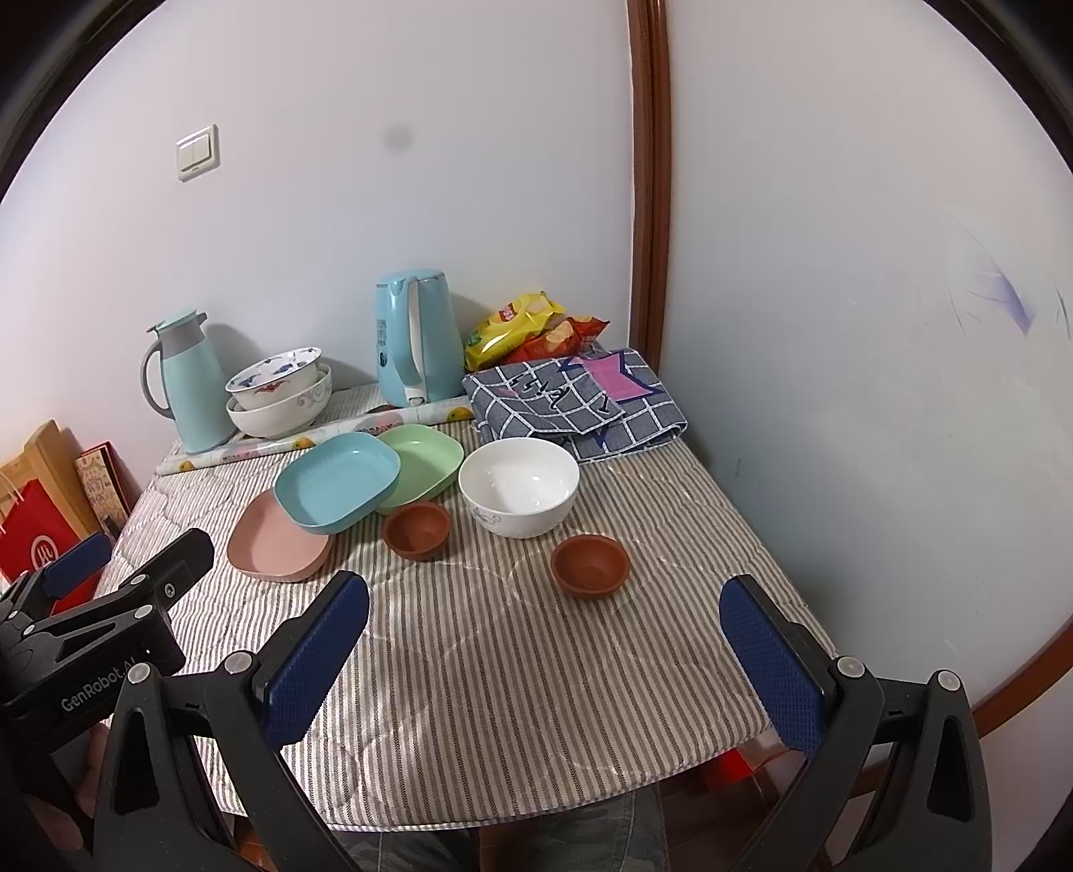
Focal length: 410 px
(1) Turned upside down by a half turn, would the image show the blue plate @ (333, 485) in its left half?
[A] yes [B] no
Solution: [B] no
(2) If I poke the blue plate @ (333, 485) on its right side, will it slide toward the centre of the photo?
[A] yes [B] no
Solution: [B] no
